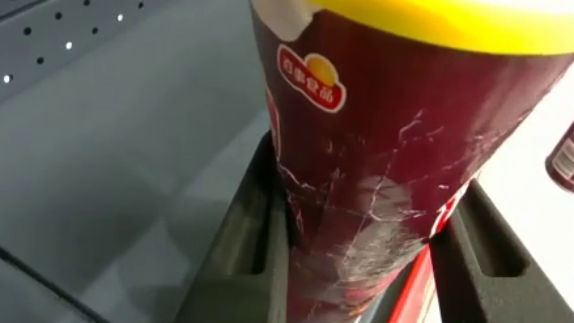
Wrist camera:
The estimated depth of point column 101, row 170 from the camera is 28.4 cm.
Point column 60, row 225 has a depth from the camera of 25.7 cm.
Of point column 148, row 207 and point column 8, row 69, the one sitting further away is point column 8, row 69.
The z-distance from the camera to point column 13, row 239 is 25.0 cm.
